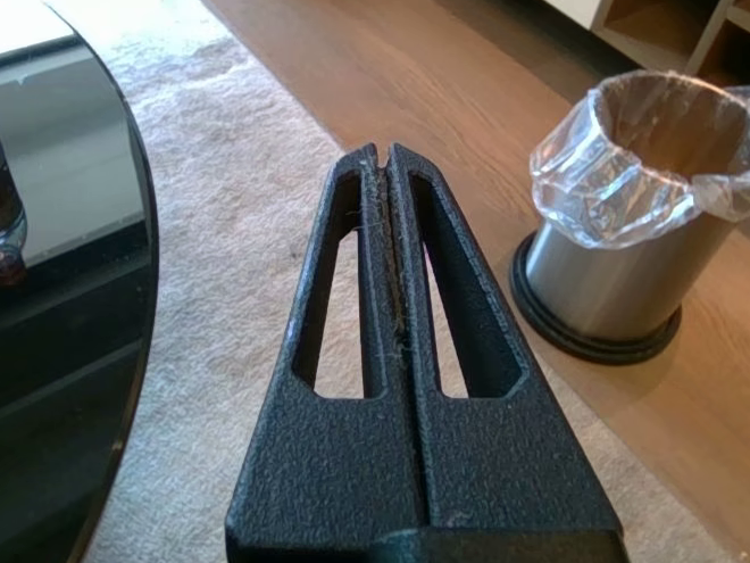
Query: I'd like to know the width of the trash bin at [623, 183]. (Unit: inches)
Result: ~8.5 in
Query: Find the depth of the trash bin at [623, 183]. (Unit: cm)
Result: ~73.6 cm
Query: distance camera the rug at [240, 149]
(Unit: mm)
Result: ~1175 mm
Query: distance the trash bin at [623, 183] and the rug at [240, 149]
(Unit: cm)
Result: ~61.3 cm
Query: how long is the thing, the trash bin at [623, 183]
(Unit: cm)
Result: ~36.3 cm
